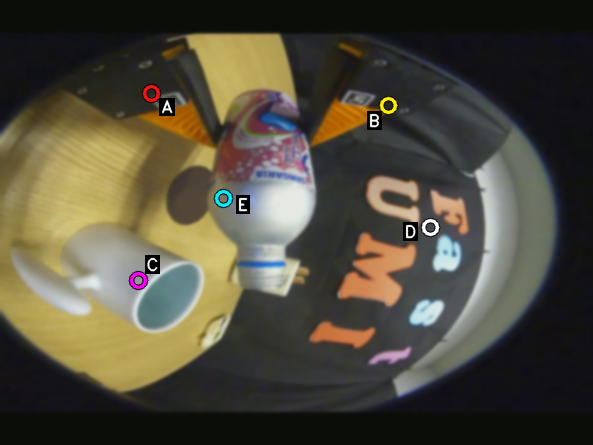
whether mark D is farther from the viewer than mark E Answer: Yes.
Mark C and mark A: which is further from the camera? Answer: Mark C, it's more distant.
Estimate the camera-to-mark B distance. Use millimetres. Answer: Depth: 73 mm.
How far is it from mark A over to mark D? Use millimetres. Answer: Somewhere around 939 mm.
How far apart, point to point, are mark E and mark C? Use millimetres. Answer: My estimate is 64 mm.
